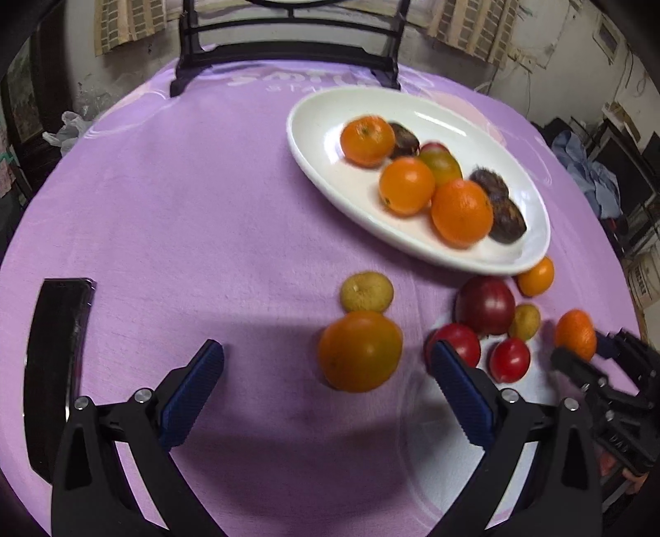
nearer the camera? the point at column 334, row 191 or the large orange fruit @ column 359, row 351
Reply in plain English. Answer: The large orange fruit @ column 359, row 351 sits closer.
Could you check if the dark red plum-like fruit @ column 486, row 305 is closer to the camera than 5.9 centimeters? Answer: No
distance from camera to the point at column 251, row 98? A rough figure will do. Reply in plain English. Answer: Its depth is about 24 centimeters.
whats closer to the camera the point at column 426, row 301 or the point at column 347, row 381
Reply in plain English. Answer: The point at column 347, row 381 is the nearer one.
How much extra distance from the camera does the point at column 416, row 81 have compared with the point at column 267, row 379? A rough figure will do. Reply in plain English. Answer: I'd say 25 centimeters.
